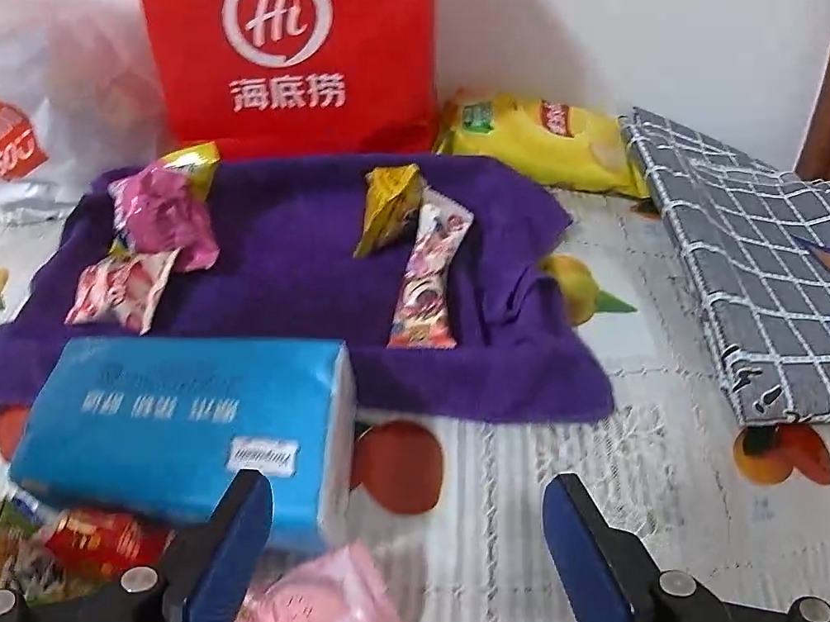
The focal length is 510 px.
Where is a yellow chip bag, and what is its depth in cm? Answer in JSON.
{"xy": [393, 200], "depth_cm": 31.3}
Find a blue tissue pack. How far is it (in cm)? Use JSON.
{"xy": [136, 424], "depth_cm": 19.0}
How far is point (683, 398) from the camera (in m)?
0.261
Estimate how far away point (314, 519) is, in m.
0.171
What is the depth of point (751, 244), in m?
0.329
